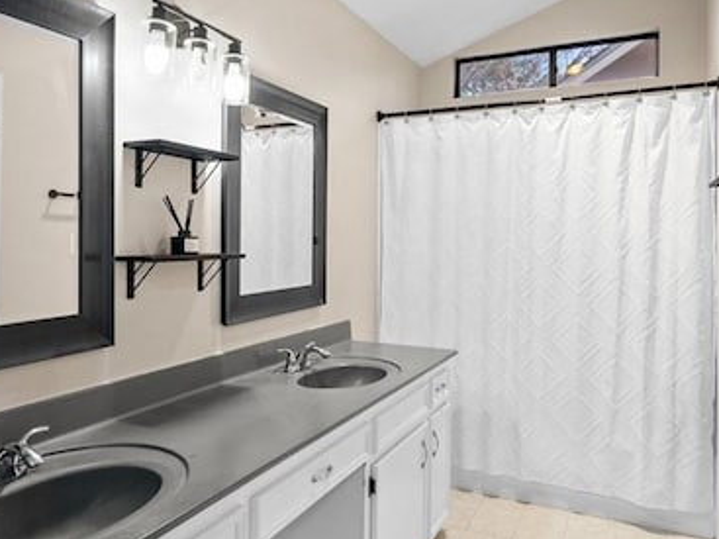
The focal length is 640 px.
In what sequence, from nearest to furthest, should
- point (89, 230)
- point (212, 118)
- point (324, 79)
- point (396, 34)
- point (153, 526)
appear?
1. point (153, 526)
2. point (89, 230)
3. point (212, 118)
4. point (324, 79)
5. point (396, 34)

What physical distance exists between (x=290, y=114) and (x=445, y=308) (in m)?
1.35

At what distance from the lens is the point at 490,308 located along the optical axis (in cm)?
330

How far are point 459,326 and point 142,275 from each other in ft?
6.29

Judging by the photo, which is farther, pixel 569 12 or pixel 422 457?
pixel 569 12

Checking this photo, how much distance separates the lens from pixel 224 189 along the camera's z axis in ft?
7.31

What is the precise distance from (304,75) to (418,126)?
2.88 feet

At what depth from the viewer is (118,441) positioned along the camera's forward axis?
1.57m

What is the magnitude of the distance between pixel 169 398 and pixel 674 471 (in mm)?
2280

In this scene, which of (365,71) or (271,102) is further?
(365,71)

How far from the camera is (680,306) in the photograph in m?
2.94

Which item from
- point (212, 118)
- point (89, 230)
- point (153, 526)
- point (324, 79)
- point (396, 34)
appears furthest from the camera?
point (396, 34)

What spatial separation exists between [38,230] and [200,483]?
0.73 metres

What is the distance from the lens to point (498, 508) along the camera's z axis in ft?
10.6

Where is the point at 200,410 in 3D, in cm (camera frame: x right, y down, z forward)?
(-45, 40, 185)

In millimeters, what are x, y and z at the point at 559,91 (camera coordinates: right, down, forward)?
(1122, -1014, 3646)

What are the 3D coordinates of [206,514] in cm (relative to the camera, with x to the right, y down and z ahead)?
(-30, 47, 128)

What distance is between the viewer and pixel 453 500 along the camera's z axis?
130 inches

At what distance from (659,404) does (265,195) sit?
1976 mm

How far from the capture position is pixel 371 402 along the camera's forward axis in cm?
200

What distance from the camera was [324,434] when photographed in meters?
1.72

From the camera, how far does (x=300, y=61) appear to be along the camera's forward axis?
2.66 m

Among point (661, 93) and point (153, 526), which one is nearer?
point (153, 526)
